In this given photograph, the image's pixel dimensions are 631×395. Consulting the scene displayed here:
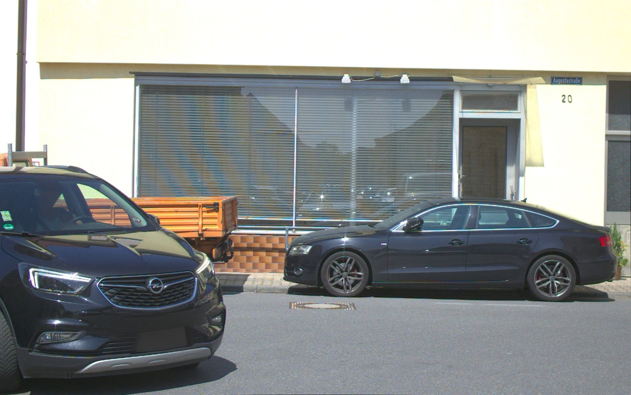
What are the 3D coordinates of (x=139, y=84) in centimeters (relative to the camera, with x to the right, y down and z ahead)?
(-281, -176, 1825)

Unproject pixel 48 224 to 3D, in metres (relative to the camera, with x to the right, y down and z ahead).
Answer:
(-2.28, 0.26, 9.72)

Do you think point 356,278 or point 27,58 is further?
point 27,58

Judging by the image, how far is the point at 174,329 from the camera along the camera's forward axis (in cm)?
802

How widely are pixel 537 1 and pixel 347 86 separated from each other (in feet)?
10.8

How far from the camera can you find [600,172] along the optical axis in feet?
59.2

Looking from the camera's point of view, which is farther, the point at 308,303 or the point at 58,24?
the point at 58,24

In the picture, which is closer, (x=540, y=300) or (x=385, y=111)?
(x=540, y=300)

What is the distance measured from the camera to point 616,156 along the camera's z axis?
18094 millimetres

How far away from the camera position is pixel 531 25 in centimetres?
1790

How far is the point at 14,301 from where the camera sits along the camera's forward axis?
7805mm

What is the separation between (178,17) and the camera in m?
18.0

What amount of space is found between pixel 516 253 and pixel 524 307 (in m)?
1.11

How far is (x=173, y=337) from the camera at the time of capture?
7.94 meters

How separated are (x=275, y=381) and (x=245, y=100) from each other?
1407 centimetres

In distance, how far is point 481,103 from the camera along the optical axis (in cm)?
2210

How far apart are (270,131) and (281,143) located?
3846mm

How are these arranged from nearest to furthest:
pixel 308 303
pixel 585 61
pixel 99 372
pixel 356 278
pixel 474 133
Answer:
1. pixel 99 372
2. pixel 308 303
3. pixel 356 278
4. pixel 585 61
5. pixel 474 133

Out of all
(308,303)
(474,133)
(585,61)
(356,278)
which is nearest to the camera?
(308,303)

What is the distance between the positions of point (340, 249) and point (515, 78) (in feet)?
15.7

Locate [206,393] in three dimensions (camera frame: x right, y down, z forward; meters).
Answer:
(-0.77, 1.42, 8.07)

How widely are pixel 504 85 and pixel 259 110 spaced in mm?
5934

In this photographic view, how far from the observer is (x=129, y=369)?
7795 millimetres
